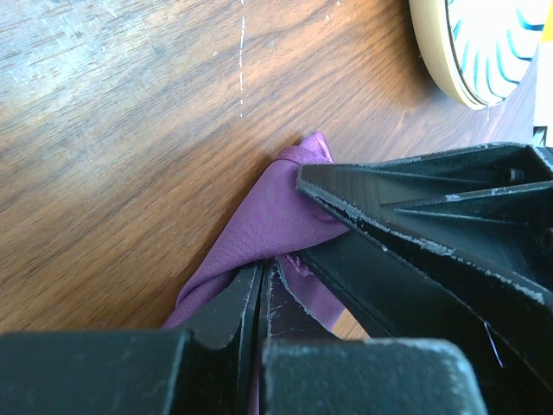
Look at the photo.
[request] which one closer to camera, the surface at [146, 145] or the surface at [530, 15]?
[reply] Comparing how far the surface at [146, 145] and the surface at [530, 15] are from the camera, the nearer is the surface at [146, 145].
[request] whats closer to the camera the surface at [472, 322] or the surface at [306, 123]
[reply] Checking the surface at [472, 322] against the surface at [306, 123], the one with less depth is the surface at [472, 322].
[request] Where along the depth axis is the surface at [114, 71], counting from the camera?
[reply] The distance from the camera to the surface at [114, 71] is 10.2 centimeters.
[request] Estimate, in the real 3D scene, the distance from the surface at [64, 276] to the surface at [114, 71].
[reply] The 3D distance between the surface at [64, 276] and the surface at [114, 71] comes to 6.4 centimeters.
[request] What's the camera depth reading for the surface at [64, 276]?
[reply] The camera sees the surface at [64, 276] at a depth of 10.2 centimeters.
[request] Could you tell me how far apart the surface at [146, 145] and the surface at [261, 277] really are?
[reply] A string stretched from the surface at [146, 145] to the surface at [261, 277] would measure 6.0 centimeters.
[request] Now find how far the surface at [472, 322] is from the surface at [306, 123].
[reply] The estimated distance from the surface at [472, 322] to the surface at [306, 123] is 11.0 centimeters.
